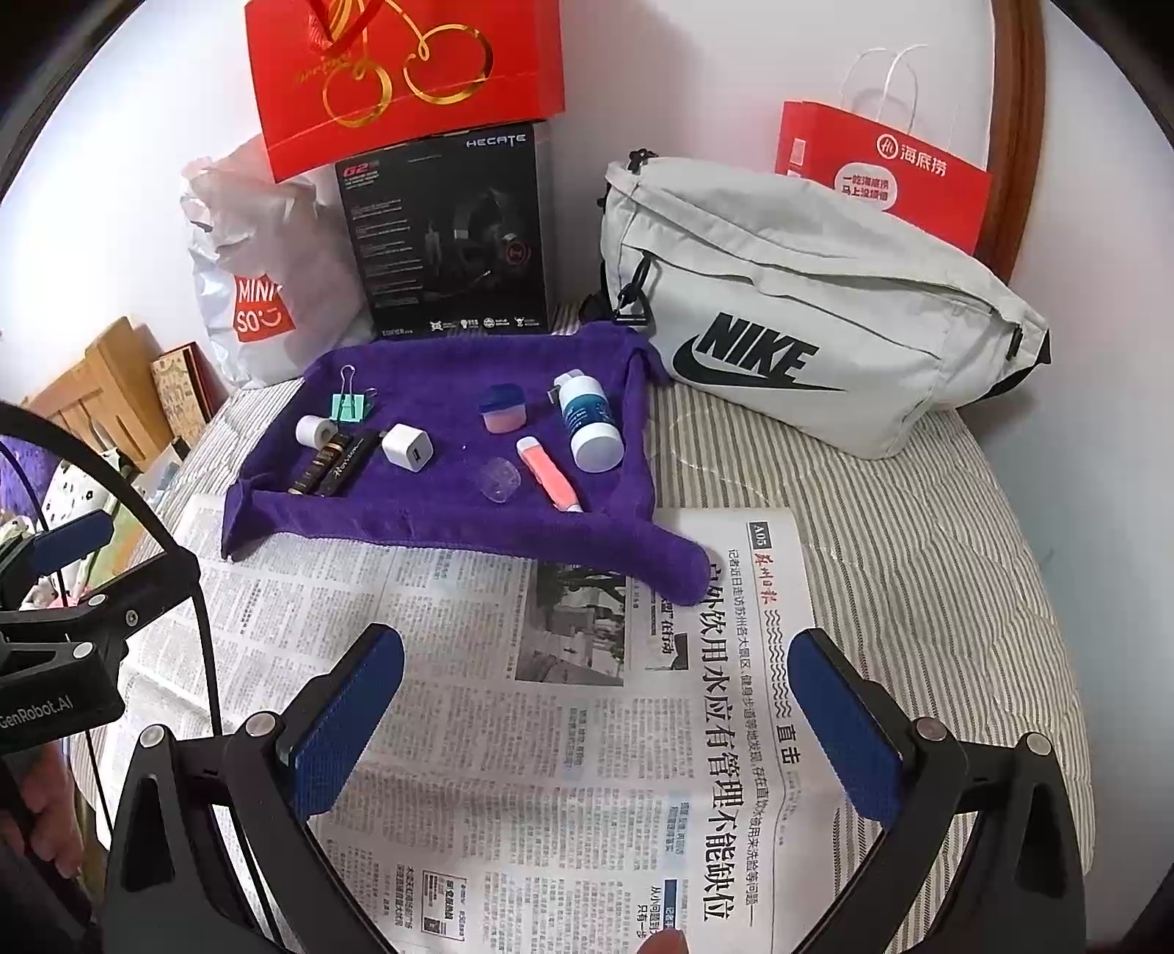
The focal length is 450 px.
Q: Depth-wise, the blue-and-pink case or the purple towel: which comes first? Reply in plain English.
A: The nearer one is the purple towel.
Q: What's the actual width across the white bottle? Reply in plain English.
A: Somewhere near 3.3 cm.
Q: How far apart, point to point, are the grey Nike bag located at (814, 309) and the pink pen located at (550, 474)? Reply in plain English.
A: Best guess: 23.0 cm.
Q: Find the distance between the white charger plug located at (407, 446) and the red paper bag located at (880, 169). Reply in plain English.
A: They're about 49.1 cm apart.
